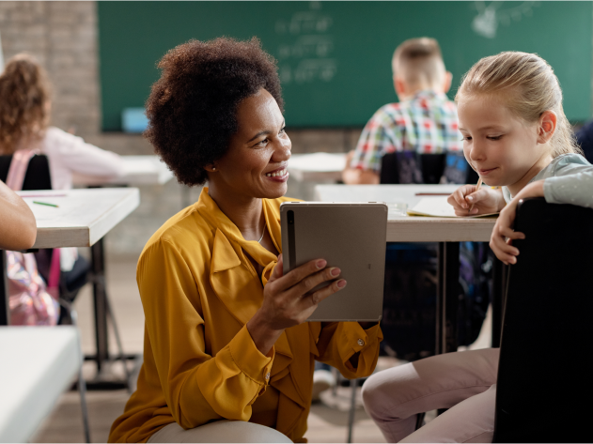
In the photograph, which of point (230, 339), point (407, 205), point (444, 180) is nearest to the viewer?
point (230, 339)

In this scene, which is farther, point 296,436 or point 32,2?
point 32,2

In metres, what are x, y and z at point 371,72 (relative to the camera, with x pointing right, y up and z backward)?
(0.57, 1.13, -4.65)

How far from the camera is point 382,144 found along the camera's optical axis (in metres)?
2.45

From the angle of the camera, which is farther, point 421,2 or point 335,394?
point 421,2

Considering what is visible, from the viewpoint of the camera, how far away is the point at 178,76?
3.54 ft

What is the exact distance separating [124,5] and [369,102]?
1.95 meters

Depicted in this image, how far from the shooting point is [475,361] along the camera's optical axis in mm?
1166

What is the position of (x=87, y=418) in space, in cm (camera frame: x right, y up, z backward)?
(-66, -62, -195)

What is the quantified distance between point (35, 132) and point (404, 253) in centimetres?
151

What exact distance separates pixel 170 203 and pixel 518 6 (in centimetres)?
304

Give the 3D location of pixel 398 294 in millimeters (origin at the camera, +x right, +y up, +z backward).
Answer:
(352, -248, -2103)

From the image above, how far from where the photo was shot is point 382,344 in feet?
7.00

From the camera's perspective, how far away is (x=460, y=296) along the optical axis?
2015mm

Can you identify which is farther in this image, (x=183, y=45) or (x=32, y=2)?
(x=32, y=2)

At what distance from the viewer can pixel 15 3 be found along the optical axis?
14.9 feet

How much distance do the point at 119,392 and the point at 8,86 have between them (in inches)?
49.6

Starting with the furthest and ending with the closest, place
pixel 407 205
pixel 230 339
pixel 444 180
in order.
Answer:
pixel 444 180
pixel 407 205
pixel 230 339

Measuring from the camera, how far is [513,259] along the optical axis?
763 mm

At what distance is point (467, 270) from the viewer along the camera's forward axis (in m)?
2.06

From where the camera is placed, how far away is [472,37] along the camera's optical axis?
15.1ft

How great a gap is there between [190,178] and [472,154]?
526 mm

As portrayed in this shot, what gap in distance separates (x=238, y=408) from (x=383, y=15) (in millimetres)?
4177
